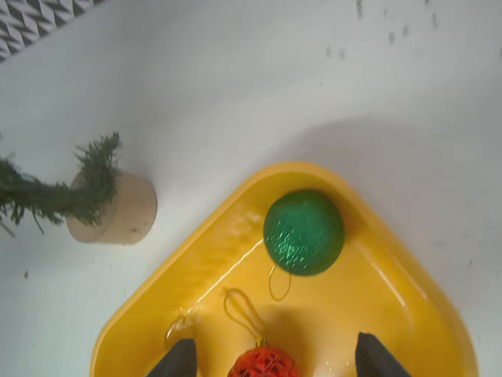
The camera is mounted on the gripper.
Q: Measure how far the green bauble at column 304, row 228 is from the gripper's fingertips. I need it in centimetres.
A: About 7.9 centimetres.
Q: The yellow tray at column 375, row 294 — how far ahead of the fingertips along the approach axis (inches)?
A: About 3.0 inches.
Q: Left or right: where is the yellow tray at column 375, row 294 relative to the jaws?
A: Right.
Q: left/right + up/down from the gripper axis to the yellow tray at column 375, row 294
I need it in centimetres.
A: 8.8 centimetres to the right, 4.6 centimetres down.
